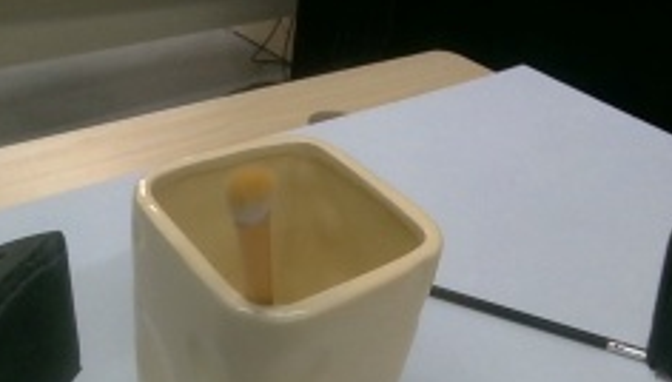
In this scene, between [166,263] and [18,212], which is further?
[18,212]

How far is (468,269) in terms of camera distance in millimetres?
367

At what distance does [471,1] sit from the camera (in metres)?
1.342

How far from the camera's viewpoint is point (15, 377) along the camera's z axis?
7.0 centimetres

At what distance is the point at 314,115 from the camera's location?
0.541 metres

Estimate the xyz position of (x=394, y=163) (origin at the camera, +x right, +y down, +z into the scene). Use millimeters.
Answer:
(42, -19, 452)

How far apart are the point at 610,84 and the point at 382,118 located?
0.779 m

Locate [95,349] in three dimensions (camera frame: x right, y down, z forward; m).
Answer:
(-0.109, 0.072, 0.272)

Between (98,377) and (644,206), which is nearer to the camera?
(98,377)

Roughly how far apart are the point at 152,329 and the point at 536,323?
213mm

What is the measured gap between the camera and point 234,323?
0.162 metres

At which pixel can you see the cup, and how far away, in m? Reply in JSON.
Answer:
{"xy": [280, 329], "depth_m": 0.160}

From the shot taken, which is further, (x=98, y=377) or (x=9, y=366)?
(x=98, y=377)

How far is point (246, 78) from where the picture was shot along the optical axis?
1.994m

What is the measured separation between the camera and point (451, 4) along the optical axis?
1.388 meters

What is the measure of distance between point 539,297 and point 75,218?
26.8cm

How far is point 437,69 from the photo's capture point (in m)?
0.671

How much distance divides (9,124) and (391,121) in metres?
1.340
